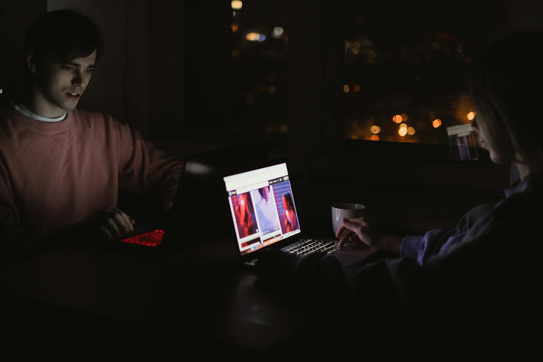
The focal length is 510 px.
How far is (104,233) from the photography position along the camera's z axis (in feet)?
4.77

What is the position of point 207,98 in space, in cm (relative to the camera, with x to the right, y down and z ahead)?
(-32, -41, 250)

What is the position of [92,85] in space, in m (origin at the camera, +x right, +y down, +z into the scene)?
(-0.81, -0.43, 2.30)

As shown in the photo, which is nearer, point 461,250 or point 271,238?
point 461,250

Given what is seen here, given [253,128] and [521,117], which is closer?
[521,117]

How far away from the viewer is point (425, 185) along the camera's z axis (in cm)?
196

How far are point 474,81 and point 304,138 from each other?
119 cm

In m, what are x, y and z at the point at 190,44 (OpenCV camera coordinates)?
(-0.40, -0.67, 2.49)

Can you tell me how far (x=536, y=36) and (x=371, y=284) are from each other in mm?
555

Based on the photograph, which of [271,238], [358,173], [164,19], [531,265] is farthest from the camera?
[164,19]

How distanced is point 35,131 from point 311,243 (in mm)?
1004

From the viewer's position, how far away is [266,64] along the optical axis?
2.28 metres

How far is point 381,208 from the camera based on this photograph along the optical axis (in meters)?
1.74

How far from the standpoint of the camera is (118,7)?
2361 millimetres

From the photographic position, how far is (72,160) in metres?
1.83

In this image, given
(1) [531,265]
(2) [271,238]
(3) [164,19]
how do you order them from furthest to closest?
(3) [164,19] > (2) [271,238] > (1) [531,265]

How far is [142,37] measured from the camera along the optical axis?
2424 mm

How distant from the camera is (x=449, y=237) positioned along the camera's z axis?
4.16 ft

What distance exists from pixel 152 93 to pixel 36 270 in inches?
55.3

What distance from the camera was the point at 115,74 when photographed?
240 centimetres

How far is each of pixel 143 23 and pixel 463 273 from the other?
2010mm

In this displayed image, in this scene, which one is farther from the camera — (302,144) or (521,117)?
(302,144)

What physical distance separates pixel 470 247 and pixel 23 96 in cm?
152
